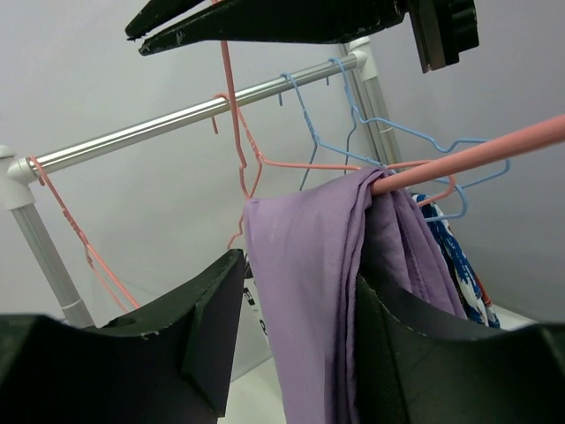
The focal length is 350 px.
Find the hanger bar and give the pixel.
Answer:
(477, 152)

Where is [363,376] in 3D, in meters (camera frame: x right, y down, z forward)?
(0.022, 0.048, 0.100)

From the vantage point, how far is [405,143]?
71.4 centimetres

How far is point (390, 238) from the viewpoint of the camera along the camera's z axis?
115 millimetres

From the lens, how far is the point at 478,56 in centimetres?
50.9

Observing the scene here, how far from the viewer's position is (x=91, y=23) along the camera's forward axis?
53.6 centimetres

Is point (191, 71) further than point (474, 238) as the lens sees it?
No

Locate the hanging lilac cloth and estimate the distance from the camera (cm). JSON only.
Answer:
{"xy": [309, 291], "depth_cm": 12.4}

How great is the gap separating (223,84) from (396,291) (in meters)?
0.61

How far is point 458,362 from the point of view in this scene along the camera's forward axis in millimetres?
47

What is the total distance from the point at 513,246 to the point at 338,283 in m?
0.61

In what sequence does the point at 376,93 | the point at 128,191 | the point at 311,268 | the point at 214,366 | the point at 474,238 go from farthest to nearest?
the point at 474,238, the point at 128,191, the point at 376,93, the point at 311,268, the point at 214,366

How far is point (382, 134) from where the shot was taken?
0.70 meters

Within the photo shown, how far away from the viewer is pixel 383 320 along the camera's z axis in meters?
0.08

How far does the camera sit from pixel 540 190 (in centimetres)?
51.2

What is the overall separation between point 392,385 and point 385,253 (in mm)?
51

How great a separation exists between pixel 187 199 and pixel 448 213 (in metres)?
0.51

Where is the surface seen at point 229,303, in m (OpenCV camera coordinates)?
(-0.020, 0.031, 0.119)
